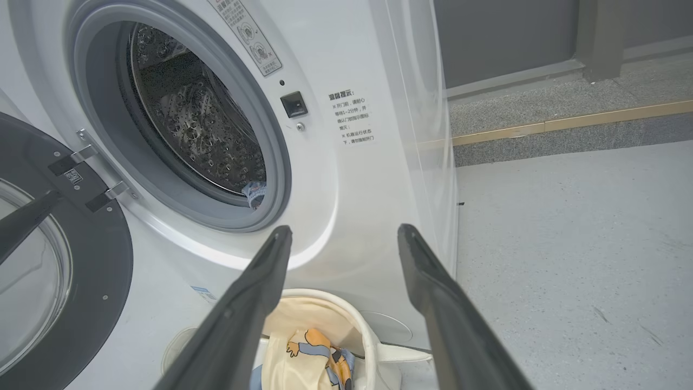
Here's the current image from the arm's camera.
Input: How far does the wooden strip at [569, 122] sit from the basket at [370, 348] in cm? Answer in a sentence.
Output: I'd say 86.8 centimeters.
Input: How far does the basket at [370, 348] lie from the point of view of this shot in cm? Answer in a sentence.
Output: Its depth is about 31.6 centimeters.
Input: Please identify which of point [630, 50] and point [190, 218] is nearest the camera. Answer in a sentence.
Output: Pretty sure it's point [190, 218].
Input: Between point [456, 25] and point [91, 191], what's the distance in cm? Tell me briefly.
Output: Close to 112.8 centimeters.
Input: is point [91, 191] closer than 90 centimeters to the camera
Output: Yes
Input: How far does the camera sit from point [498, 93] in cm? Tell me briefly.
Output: 98.8 centimeters from the camera.
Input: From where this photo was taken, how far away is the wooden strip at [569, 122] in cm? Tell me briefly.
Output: About 76.4 centimeters from the camera.
